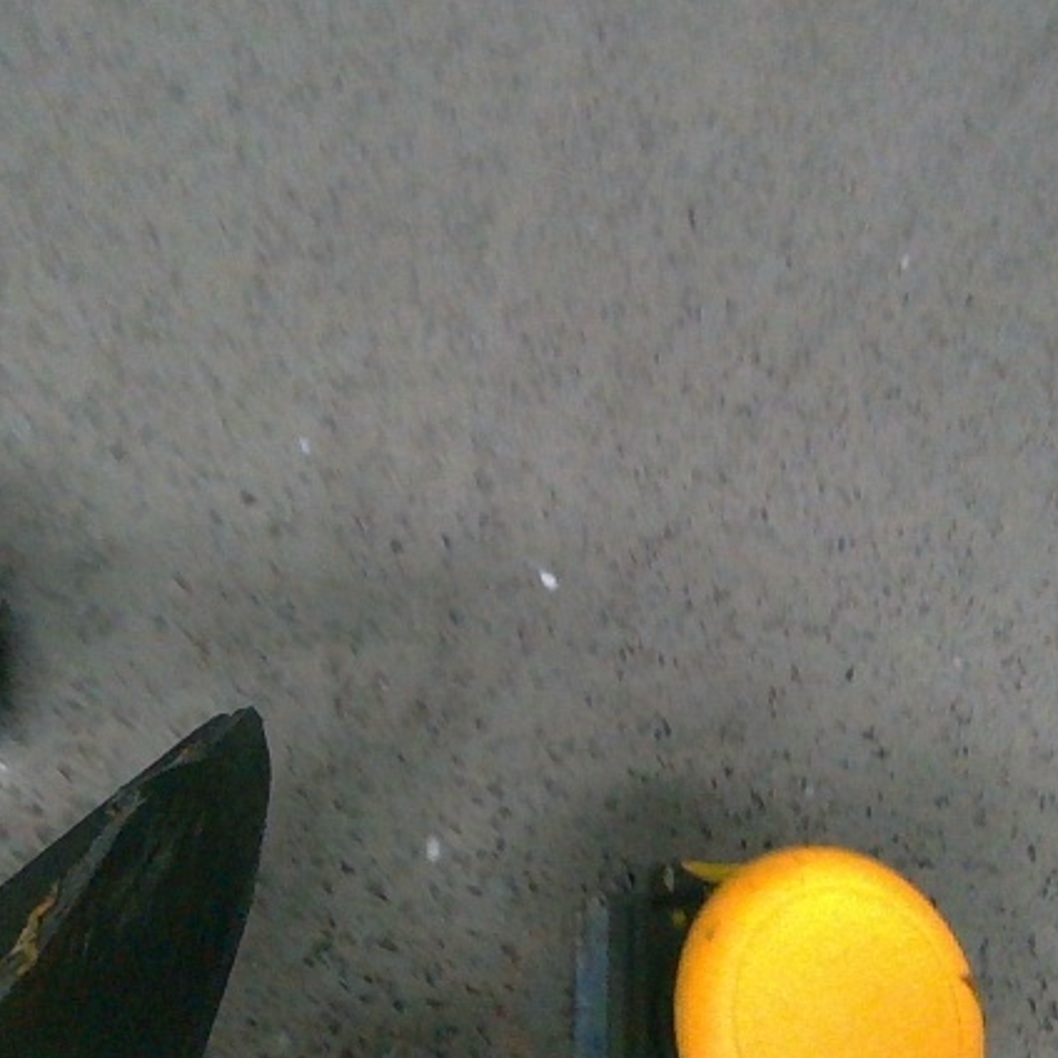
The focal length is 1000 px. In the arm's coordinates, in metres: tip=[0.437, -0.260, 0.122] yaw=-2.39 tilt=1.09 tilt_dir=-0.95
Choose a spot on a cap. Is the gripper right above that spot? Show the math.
Cap: at (827, 986)
Where the gripper would land: (485, 897)
Gap right in the image ≈ 0.018 m
Gap up in the image ≈ -0.023 m
Image right, in the arm's axes = (cos(yaw), sin(yaw)) = (cos(-2.39), sin(-2.39)) = (-0.731, -0.683)
Image up, in the arm's axes = (-sin(yaw), cos(yaw)) = (0.683, -0.731)
Move = gap right · image right + gap up · image up = 0.018 · (-0.731, -0.683) + (-0.023) · (0.683, -0.731) = (-0.029, 0.005) m
Target = tip + move = (0.437, -0.260) + (-0.029, 0.005) = (0.408, -0.255) m
Distance to move = √((-0.029)² + 0.005²) = 0.029 m
Lined up (within 0.02 m)? 0.029 ≥ 0.02, so no
